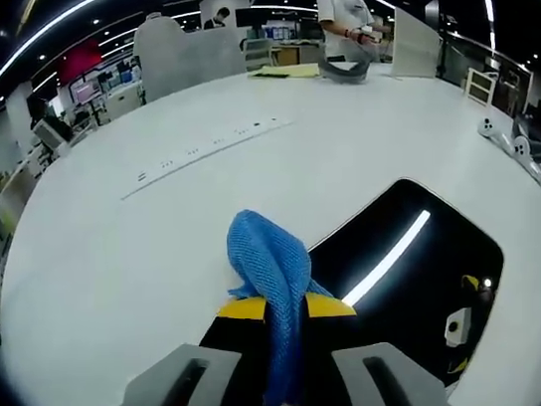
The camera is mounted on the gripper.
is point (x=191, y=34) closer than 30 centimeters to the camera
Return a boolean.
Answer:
false
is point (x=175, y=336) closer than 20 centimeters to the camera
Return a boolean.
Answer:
true
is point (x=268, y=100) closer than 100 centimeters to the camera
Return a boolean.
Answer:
true
